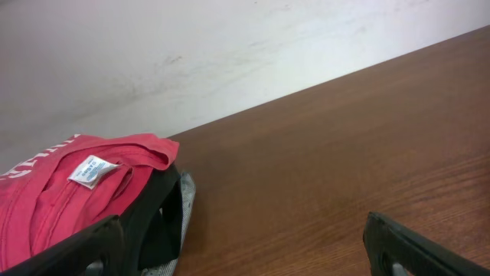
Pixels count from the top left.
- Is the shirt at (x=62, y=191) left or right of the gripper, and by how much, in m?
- It's 0.169 m left.
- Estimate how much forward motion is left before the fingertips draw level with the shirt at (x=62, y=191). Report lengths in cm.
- Approx. 11.1 cm.
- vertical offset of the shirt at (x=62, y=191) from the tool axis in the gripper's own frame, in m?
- It's 0.072 m down.
